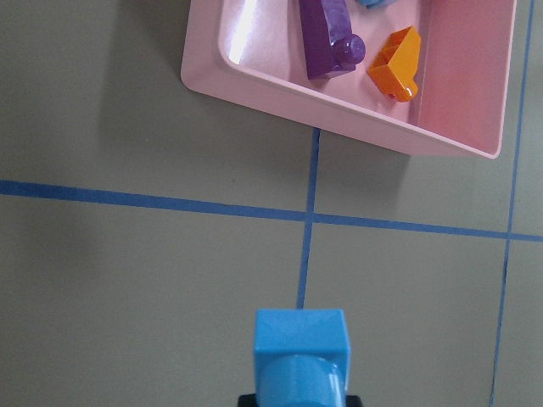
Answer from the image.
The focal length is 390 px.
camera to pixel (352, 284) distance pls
approx. 0.445m
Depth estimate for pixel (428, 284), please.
approx. 0.518m
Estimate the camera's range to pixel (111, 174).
approx. 0.304m
